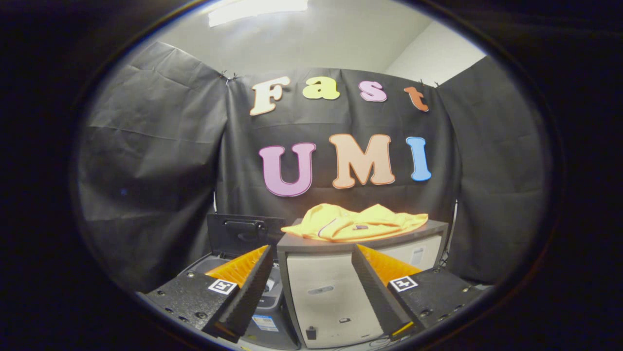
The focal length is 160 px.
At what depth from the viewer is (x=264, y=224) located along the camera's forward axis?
531 millimetres

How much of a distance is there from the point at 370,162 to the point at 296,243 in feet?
2.026

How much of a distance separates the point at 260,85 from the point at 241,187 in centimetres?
73.3

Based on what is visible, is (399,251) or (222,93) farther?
(222,93)

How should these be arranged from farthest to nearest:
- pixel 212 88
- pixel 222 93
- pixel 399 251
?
pixel 222 93, pixel 212 88, pixel 399 251

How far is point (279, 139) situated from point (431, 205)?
955 millimetres

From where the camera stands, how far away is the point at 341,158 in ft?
2.462

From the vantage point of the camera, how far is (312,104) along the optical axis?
778 millimetres

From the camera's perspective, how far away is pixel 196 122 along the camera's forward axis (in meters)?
0.554

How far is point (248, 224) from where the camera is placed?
51.9 centimetres

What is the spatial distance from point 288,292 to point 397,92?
4.064 feet

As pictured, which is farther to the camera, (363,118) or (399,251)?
(363,118)

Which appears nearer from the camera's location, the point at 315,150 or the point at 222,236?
the point at 222,236

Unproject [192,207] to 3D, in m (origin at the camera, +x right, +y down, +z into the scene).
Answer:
(-0.544, 0.129, 0.545)

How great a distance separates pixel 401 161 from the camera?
0.763 meters

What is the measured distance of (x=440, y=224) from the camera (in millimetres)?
279

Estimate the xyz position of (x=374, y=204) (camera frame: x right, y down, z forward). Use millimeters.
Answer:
(290, 126, 753)

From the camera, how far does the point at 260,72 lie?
31.65 inches

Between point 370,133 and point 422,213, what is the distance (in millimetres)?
589

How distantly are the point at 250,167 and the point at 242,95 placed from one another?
550 millimetres

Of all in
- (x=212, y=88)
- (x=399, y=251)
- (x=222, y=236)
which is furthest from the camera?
(x=212, y=88)

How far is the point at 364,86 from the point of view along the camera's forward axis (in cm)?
80.6

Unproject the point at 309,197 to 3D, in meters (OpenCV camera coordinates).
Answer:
(-0.029, 0.087, 0.764)
